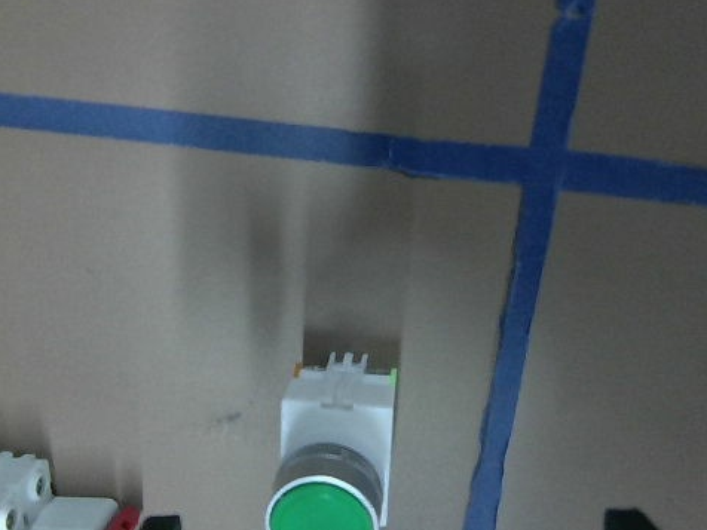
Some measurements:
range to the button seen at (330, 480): 6.1 inches
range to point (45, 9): 7.5 inches
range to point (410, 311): 8.1 inches
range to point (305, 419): 7.0 inches
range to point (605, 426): 8.3 inches
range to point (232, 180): 7.8 inches
